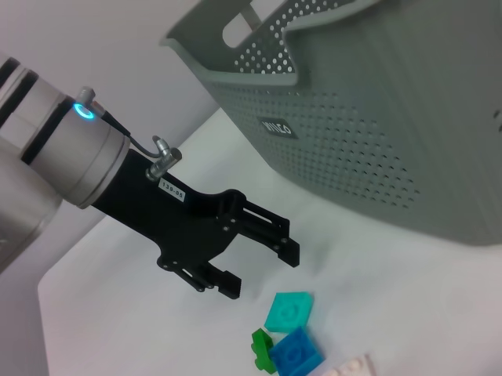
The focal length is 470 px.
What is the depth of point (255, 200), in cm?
54.8
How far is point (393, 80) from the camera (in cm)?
24.1
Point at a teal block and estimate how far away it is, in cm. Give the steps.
Pixel: (289, 310)
Opposite edges: (283, 333), (294, 291)
Span in the image = √((294 − 283)² + (333 − 291)²) = 43 px
True span ≈ 3.5 cm
Distance from the camera = focal length × true span ÷ span in the image = 470 × 3.5 ÷ 43 = 38.3 cm
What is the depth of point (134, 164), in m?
0.328
